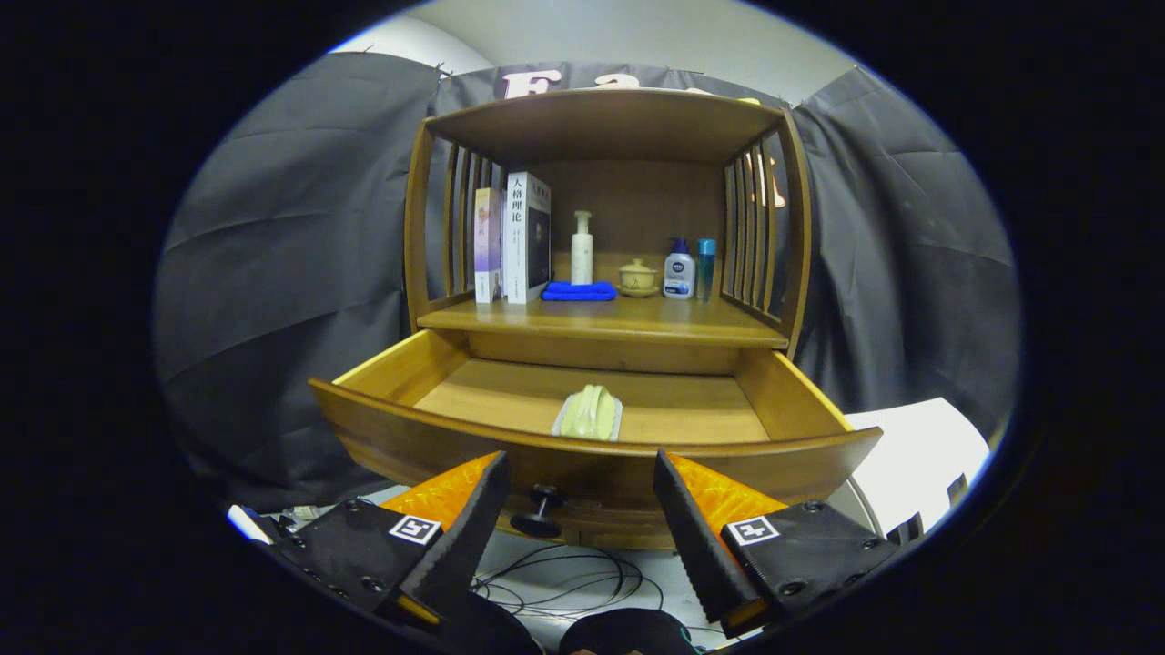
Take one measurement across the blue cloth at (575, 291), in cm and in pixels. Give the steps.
True size ≈ 13.1 cm
Edges: (543, 291), (615, 291)
Size in pixels = 615 - 543 = 72 px
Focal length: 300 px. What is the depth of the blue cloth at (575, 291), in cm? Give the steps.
Distance from the camera = focal length * true size / size in pixels = 300 * 13.1 / 72 = 54.6 cm
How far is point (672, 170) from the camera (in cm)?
56.3
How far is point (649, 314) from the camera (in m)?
0.44
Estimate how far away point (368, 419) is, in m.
0.19
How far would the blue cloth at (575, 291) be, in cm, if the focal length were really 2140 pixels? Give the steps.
Distance from the camera = focal length * true size / size in pixels = 2140 * 13.1 / 72 = 389.4 cm
